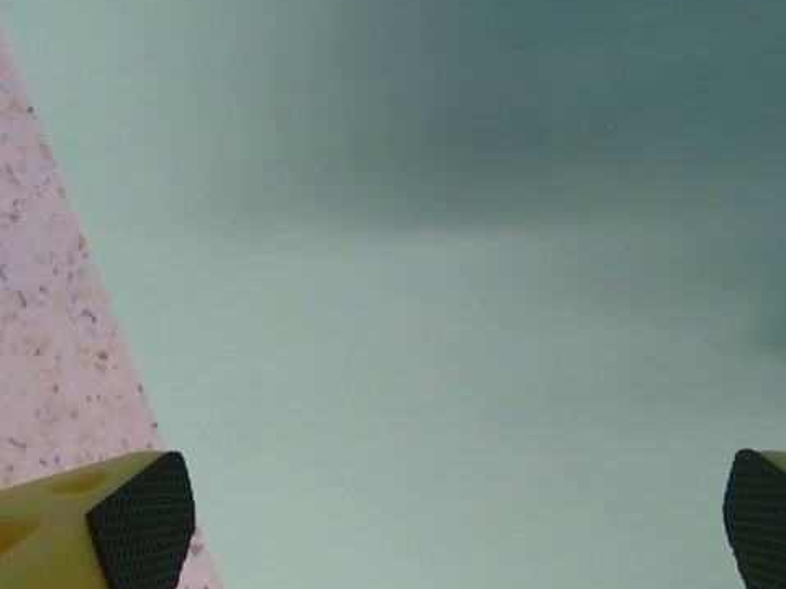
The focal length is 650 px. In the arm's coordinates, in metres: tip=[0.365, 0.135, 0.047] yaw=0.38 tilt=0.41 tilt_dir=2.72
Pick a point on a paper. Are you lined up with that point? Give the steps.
Paper: pixel (440, 302)
Spot straight below the gripper: (513, 385)
Error right in the image ≈ -0.015 m
Error up in the image ≈ 0.016 m
Image right, in the arm's axes = (cos(yaw), sin(yaw)) = (cos(0.38), sin(0.38)) = (0.929, 0.371)
Image up, in the arm's axes = (-sin(yaw), cos(yaw)) = (-0.371, 0.929)
Move = error right × image right + error up × image up = -0.015 × (0.929, 0.371) + 0.016 × (-0.371, 0.929) = (-0.020, 0.009) m
Goal = tip + move = (0.365, 0.135) + (-0.020, 0.009) = (0.345, 0.144) m
Length of the move = √((-0.020)² + 0.009²) = 0.022 m
Lined up (within 0.02 m)? 0.022 ≥ 0.02, so no
